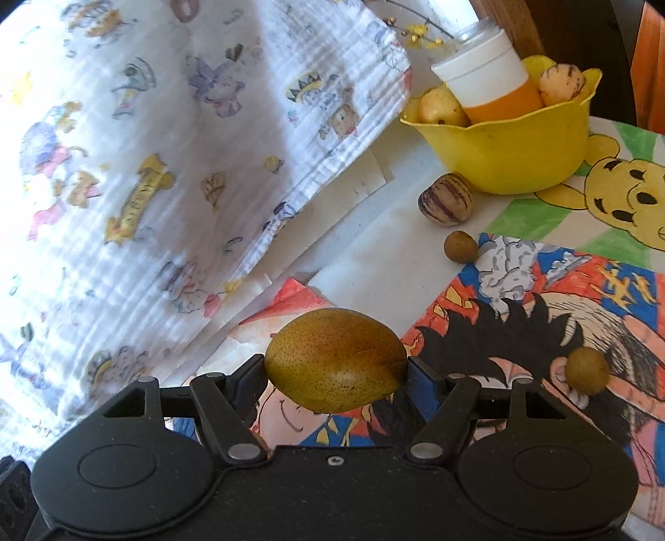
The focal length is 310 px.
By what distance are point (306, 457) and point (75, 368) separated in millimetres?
258

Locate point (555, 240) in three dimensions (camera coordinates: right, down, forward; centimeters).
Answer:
(17.7, -3.8, 20.3)

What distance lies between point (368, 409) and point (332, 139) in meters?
0.240

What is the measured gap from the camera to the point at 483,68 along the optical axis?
190mm

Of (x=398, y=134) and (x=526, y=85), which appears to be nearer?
(x=526, y=85)

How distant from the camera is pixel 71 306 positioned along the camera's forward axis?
7.00 inches

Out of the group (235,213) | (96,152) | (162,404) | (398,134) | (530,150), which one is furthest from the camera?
(398,134)

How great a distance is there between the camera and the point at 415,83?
0.285m

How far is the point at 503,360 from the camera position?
0.585 ft

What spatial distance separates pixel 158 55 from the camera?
16.2cm

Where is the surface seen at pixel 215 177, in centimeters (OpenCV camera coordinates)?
(-10.2, -9.3, 23.8)

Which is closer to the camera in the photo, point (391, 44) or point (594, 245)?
point (594, 245)

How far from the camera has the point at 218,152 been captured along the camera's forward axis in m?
0.236

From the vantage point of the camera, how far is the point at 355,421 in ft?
0.673

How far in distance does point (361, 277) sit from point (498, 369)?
16.5cm

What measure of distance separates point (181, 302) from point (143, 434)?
212mm

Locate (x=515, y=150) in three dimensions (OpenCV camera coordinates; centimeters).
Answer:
(14.5, -11.1, 20.4)

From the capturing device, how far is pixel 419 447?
0.058m

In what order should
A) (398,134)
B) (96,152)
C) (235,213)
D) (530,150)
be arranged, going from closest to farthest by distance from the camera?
(96,152) → (530,150) → (235,213) → (398,134)

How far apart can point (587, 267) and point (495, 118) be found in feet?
0.498

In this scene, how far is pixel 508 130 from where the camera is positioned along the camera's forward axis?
187 mm

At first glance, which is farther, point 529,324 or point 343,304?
point 343,304

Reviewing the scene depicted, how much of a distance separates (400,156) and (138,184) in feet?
0.971
